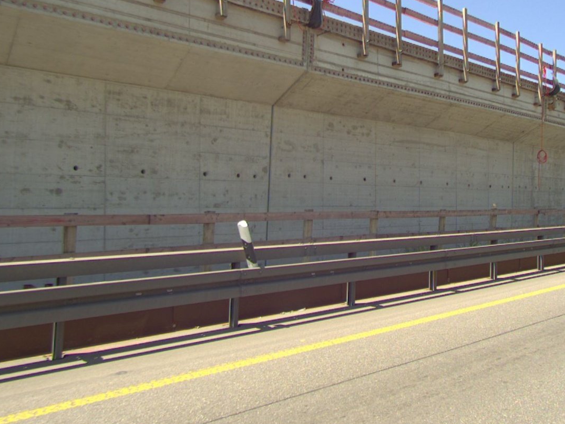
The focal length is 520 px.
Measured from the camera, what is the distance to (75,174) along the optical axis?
27.7 ft

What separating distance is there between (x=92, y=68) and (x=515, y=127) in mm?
12819

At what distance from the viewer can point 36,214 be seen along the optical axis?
22.2 feet

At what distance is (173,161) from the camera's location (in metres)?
9.53

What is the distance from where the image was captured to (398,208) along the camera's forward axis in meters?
13.3

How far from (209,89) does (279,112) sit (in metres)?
1.76

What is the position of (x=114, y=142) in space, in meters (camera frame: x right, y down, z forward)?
(-2.81, -1.12, 8.86)

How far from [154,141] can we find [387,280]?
4695 mm

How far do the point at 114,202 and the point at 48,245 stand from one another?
1204 millimetres

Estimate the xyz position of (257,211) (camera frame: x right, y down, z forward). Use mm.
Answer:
(-415, -9, 8926)

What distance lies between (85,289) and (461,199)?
10.7m

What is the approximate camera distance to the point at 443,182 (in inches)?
569

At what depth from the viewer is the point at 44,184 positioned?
8.22 m

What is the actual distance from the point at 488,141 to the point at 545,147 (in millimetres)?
3848

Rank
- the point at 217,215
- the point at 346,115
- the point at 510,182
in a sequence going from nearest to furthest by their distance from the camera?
the point at 217,215, the point at 346,115, the point at 510,182

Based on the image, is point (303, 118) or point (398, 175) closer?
point (303, 118)

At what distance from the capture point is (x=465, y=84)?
43.8ft

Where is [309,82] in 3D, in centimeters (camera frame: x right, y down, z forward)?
(55, -251, 1050)

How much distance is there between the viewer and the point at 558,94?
16.1 meters

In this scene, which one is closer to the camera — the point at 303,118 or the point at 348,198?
the point at 303,118

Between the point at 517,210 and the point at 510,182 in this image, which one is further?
the point at 510,182

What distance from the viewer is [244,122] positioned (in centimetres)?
1038

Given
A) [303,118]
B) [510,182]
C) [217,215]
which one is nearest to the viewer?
[217,215]
